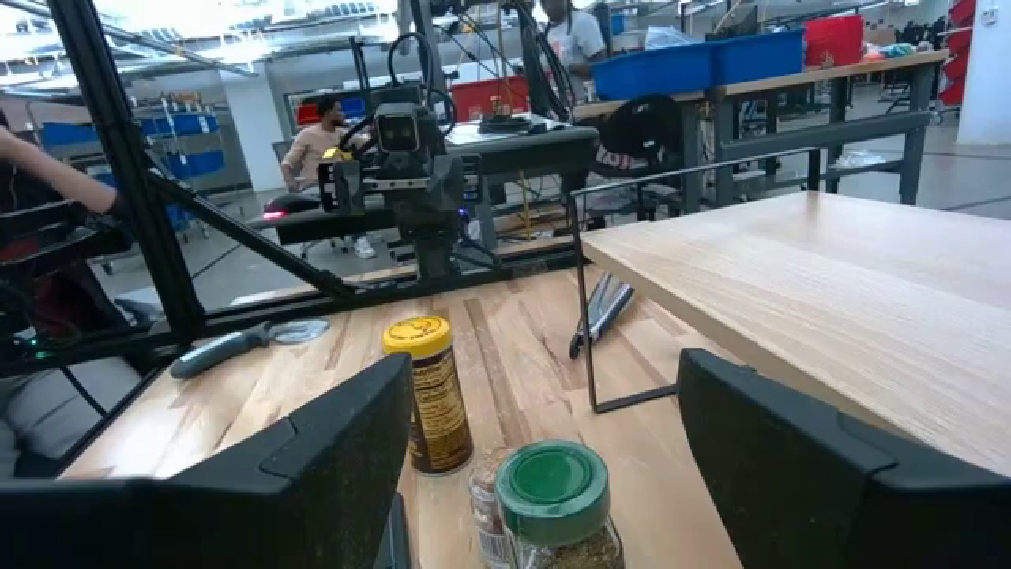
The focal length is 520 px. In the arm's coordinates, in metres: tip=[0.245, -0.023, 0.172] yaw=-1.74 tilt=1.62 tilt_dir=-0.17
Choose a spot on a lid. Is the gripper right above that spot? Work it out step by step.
Lid: at (553, 492)
Spot straight below the gripper: below the picture
Offset right in the picture ≈ -0.004 m
Offset up in the picture ≈ 0.062 m
Picture right, in the arm's axes = (cos(yaw), sin(yaw)) = (cos(-1.74), sin(-1.74)) = (-0.168, -0.986)
Picture up, in the arm's axes = (-sin(yaw), cos(yaw)) = (0.986, -0.168)
Move = offset right * picture right + offset up * picture up = -0.004 * (-0.168, -0.986) + 0.062 * (0.986, -0.168) = (0.062, -0.006) m
New position = tip + move = (0.245, -0.023) + (0.062, -0.006) = (0.307, -0.029) m
Distance to move = sqrt(0.062^2 + (-0.006)^2) = 0.062 m
Lined up (within 0.02 m)? 0.062 >= 0.02, so no
